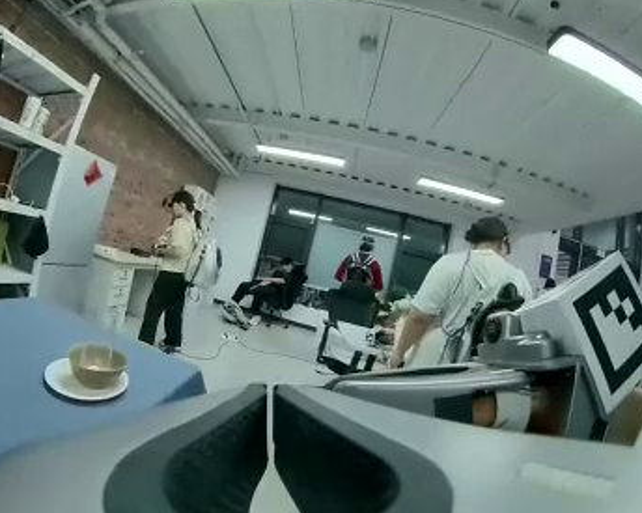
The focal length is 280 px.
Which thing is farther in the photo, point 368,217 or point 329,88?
point 368,217

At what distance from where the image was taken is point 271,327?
4.351 metres

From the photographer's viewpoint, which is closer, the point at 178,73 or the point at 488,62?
the point at 488,62

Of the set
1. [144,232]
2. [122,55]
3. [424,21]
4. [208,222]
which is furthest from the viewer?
[208,222]

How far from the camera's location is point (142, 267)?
249.0cm

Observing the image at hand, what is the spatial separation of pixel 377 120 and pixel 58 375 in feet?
10.832

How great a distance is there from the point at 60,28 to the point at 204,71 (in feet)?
4.829

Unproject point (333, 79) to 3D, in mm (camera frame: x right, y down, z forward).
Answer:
(160, -1645, 2398)

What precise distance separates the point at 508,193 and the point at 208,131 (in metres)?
4.509

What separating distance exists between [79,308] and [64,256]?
0.489 m

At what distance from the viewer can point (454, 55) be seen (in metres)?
1.777

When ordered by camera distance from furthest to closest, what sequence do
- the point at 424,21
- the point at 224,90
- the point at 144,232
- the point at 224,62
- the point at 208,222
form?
the point at 208,222 → the point at 144,232 → the point at 224,90 → the point at 224,62 → the point at 424,21

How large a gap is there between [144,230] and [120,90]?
1727 millimetres

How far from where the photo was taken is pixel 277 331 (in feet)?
13.897

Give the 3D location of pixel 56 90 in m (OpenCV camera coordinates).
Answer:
(-1.719, -1.147, 1.215)

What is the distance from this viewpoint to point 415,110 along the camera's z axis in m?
2.619

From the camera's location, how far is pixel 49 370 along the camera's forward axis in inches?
13.06

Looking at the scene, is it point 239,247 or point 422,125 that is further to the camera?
point 239,247

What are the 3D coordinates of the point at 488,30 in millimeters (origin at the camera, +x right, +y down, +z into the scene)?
(984, -1230, 1249)

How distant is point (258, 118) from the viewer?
3.192 m

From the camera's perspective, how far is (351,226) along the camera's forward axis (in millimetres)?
4773

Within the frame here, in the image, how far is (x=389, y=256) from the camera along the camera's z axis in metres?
4.787

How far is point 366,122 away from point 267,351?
286.1cm
